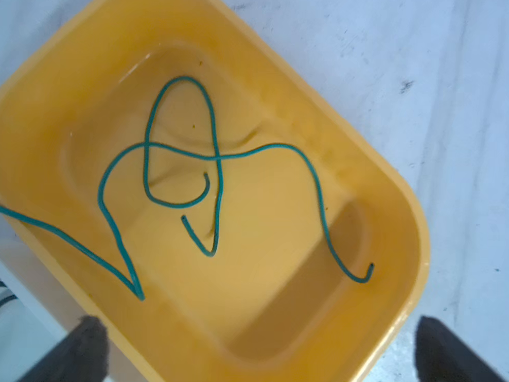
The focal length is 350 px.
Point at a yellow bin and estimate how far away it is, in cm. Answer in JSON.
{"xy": [31, 126], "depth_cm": 21.6}
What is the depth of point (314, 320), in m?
0.241
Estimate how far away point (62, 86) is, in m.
0.222
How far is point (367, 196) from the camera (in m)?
0.236
